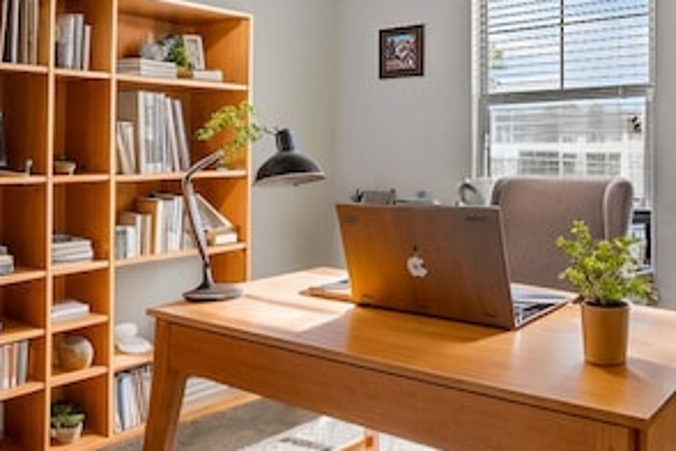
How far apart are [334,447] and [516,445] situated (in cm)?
167

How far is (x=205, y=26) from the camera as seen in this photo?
11.3ft

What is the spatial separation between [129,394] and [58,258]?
2.16 feet

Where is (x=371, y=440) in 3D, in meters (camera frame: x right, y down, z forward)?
(0.11, 0.77, 2.74)

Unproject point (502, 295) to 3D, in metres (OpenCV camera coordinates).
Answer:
(0.35, 0.15, 1.64)

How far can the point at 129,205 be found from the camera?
3210 millimetres

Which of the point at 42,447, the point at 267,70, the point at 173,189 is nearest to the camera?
the point at 42,447

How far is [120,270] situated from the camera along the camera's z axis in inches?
128

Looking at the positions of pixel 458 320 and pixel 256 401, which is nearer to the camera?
pixel 458 320

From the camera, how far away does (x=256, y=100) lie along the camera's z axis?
3.91 meters

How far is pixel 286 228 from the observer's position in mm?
4198

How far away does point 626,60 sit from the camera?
3.64 m

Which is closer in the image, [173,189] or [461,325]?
[461,325]

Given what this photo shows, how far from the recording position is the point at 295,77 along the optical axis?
13.8 ft

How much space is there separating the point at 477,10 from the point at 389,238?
2.70 m

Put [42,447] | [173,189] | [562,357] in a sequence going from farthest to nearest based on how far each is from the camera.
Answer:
[173,189] > [42,447] > [562,357]

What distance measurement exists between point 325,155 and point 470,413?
10.6 feet

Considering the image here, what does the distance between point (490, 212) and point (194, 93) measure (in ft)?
7.33

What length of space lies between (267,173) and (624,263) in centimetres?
89

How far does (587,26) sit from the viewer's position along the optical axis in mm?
3735

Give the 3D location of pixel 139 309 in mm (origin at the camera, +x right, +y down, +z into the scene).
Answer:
(-944, 391, 3365)

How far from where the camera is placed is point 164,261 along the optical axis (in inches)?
134
